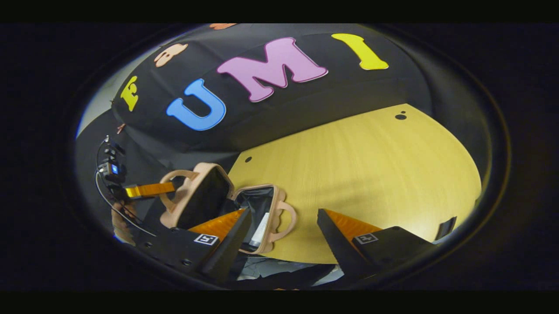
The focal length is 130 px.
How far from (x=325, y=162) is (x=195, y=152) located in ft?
2.27

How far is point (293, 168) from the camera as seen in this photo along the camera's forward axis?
52.4 centimetres

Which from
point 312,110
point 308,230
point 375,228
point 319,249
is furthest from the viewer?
point 312,110

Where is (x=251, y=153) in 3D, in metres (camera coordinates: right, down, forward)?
(-0.175, -0.101, 0.813)

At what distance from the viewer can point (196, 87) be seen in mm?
401

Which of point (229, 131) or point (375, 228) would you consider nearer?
point (375, 228)

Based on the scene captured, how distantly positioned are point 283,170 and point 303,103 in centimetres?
36.8

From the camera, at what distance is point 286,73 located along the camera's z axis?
1.316ft

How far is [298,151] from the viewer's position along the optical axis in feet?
1.91

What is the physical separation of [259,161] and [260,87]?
43.1 cm

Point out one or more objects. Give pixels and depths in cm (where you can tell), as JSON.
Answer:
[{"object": "black cloth wall", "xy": [305, 104], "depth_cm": 55.2}, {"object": "lid", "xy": [199, 196]}, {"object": "yellow wooden tabletop", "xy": [371, 174], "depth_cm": 32.7}, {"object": "white tube", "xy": [261, 224], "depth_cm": 39.7}]

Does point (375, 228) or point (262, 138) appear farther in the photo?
point (262, 138)

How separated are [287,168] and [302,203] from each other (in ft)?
0.64

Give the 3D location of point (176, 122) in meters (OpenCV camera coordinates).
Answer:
(-0.576, -0.283, 0.502)

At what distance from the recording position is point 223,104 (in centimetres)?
52.8

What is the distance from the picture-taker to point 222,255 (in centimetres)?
6.0

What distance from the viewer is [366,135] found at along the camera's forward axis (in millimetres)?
432

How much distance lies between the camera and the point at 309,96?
507mm
